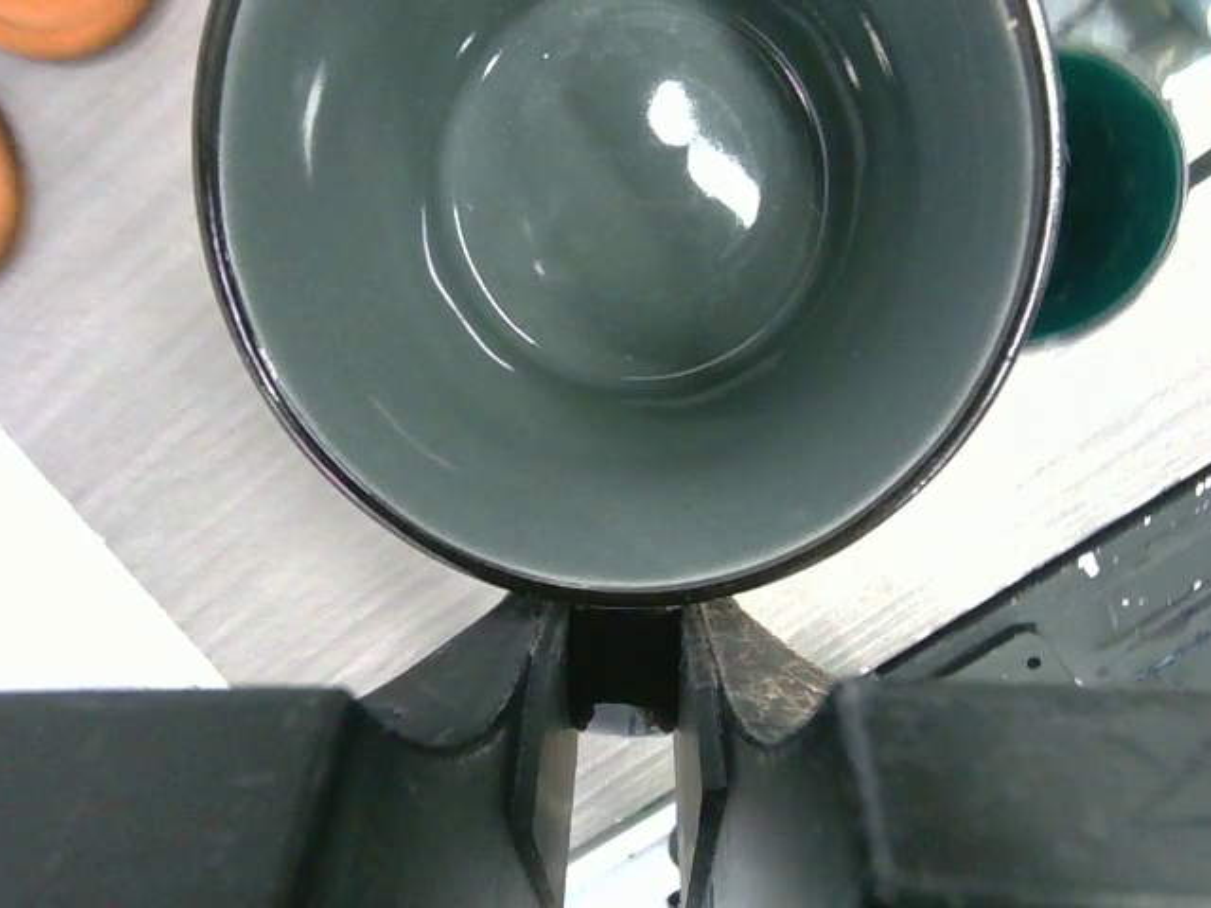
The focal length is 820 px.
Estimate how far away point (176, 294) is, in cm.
35.3
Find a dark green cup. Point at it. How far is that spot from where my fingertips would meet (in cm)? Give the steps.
Where the fingertips would meet: at (621, 557), depth ≈ 14.9 cm
Dark green cup: at (1123, 137), depth ≈ 24.4 cm
Forward = object depth − fingertip depth = 24.4 − 14.9 = 9.5 cm
Right of the fingertips ≈ 14.9 cm
Down from the fingertips ≈ -11.5 cm
Straight-line distance = √(forward² + right² + down²) = √(9.5² + 14.9² + (-11.5)²) = 21.1 cm
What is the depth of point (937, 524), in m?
0.352
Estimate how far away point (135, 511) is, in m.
0.380
